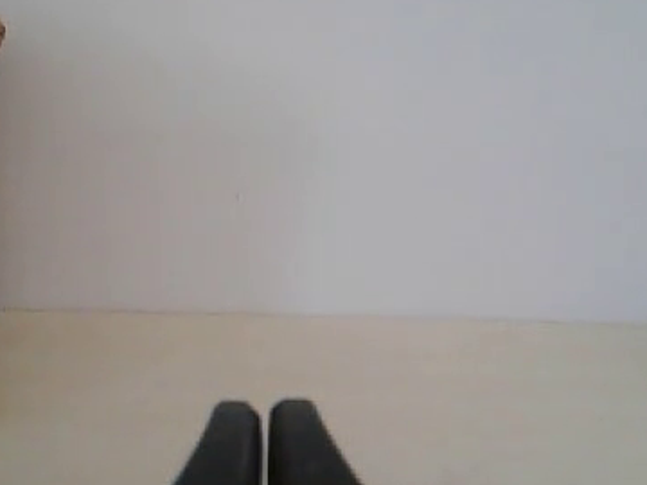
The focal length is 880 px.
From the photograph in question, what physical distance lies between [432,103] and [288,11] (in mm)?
123

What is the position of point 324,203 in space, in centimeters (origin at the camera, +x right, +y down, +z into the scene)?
(0.1, -2.9, 67.0)

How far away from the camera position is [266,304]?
701 millimetres

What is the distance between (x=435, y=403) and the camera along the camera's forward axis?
0.596 meters

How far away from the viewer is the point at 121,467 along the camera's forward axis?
1.686ft

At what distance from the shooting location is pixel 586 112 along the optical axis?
651mm

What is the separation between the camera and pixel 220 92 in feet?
2.073

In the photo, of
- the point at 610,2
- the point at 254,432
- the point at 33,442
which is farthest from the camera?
the point at 610,2

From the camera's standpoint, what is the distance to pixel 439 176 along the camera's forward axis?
66.5 cm

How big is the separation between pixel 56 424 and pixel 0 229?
0.187 m

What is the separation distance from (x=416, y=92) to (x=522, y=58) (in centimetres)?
7.7

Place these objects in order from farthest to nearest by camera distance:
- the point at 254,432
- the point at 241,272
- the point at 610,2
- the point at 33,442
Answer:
the point at 241,272 > the point at 610,2 > the point at 33,442 > the point at 254,432

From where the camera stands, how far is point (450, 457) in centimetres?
54.1

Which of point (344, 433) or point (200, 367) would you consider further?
point (200, 367)

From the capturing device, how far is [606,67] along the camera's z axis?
25.12 inches

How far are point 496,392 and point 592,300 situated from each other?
0.146 meters

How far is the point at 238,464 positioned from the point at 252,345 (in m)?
0.564

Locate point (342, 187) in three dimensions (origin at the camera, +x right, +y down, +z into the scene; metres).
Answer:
(0.014, -0.041, 0.665)

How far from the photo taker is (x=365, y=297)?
2.305ft

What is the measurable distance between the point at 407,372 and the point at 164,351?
17.6cm

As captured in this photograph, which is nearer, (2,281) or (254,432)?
(254,432)

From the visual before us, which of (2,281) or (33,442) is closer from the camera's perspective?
(33,442)

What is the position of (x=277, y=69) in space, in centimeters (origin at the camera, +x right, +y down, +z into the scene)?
(-3.3, -12.4, 62.7)
